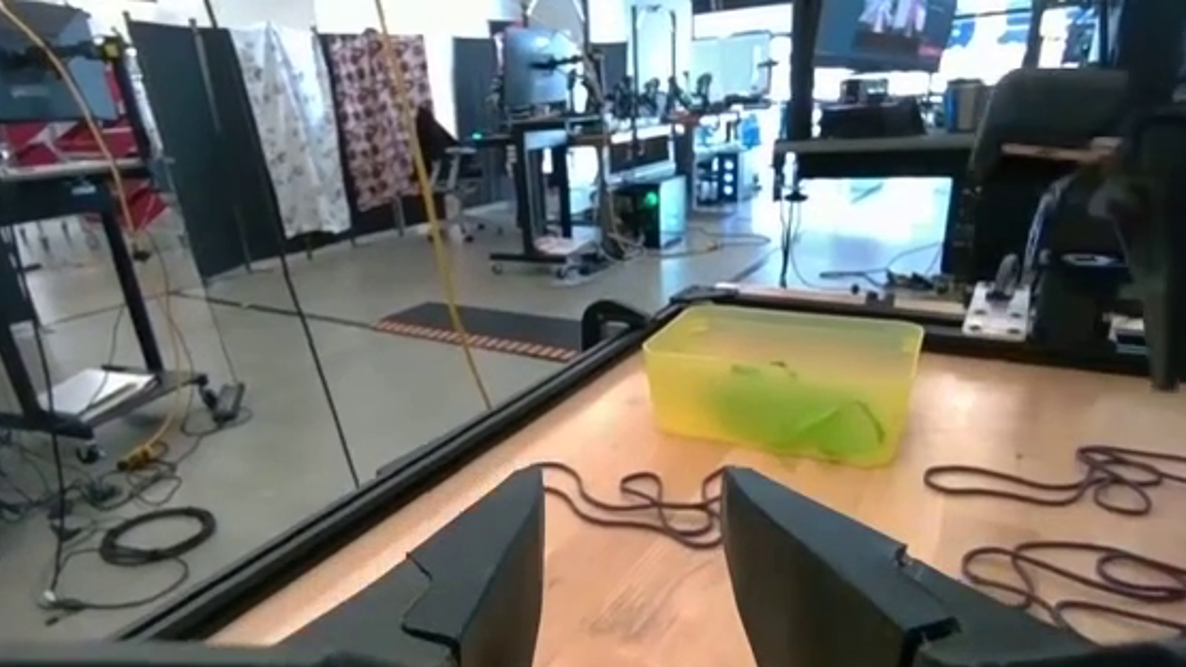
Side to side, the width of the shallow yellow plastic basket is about 6.8 inches.
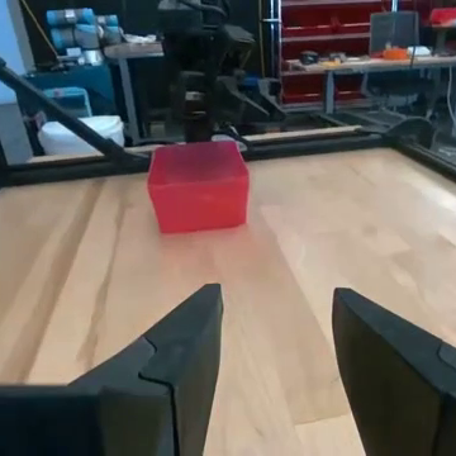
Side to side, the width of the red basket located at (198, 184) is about 4.6 inches.
